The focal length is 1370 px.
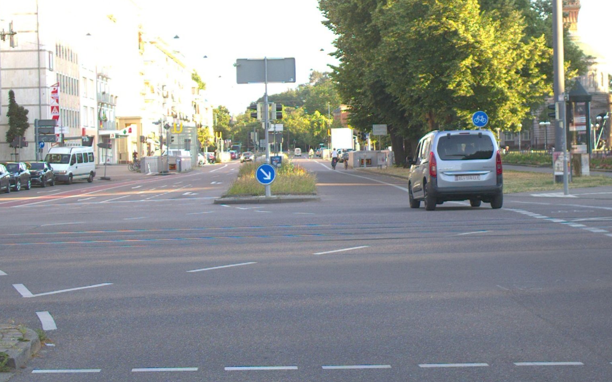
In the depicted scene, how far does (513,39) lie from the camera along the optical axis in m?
58.3

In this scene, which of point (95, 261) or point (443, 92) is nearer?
point (95, 261)

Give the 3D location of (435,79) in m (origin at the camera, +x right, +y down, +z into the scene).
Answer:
(5.57, -4.79, 59.16)

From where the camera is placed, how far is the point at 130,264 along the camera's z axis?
1845 cm

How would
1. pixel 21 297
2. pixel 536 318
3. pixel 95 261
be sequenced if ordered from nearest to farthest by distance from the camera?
1. pixel 536 318
2. pixel 21 297
3. pixel 95 261

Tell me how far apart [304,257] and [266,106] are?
2694 cm

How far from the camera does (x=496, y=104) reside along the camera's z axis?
58750 millimetres

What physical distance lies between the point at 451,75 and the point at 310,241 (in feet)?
131

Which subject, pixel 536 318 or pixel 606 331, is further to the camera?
pixel 536 318

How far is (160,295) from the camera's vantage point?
15.0 meters

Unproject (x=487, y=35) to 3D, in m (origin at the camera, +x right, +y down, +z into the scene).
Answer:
(7.51, -6.43, 56.90)

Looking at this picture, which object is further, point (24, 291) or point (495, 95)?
point (495, 95)

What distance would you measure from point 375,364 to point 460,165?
20.8 meters

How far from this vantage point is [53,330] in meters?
12.3

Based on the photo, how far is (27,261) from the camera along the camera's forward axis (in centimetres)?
1939

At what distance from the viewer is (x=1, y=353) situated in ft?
33.3

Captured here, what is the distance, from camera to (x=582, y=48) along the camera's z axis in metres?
61.6

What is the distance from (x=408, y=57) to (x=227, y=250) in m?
44.4

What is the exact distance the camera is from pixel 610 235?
22012 millimetres

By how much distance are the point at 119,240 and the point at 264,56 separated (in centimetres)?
2267

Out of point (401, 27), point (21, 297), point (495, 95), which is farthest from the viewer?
point (401, 27)

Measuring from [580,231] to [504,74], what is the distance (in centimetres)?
3592

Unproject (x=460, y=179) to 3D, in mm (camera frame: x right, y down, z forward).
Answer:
(3457, -261, 30852)
